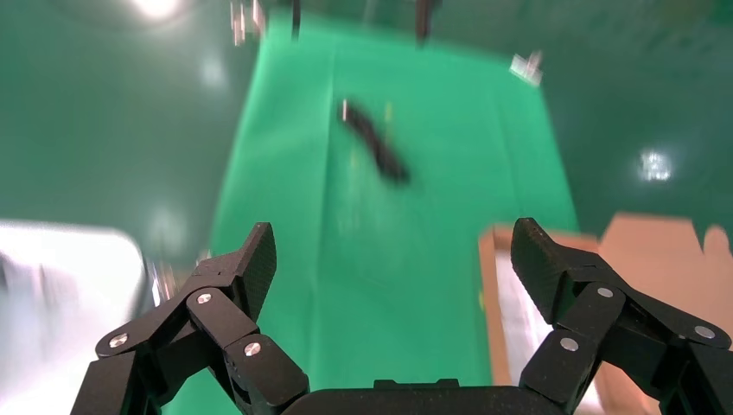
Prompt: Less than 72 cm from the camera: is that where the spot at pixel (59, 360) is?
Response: Yes

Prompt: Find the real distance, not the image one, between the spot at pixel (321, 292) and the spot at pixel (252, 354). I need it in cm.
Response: 43.6

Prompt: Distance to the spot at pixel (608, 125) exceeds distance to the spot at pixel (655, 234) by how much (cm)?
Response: 23.3

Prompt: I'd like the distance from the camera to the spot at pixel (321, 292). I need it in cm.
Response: 50.8

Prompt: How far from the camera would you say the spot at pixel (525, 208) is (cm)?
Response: 64.8

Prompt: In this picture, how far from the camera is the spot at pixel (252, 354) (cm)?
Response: 8.0

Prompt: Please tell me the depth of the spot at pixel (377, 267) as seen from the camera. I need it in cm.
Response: 54.2

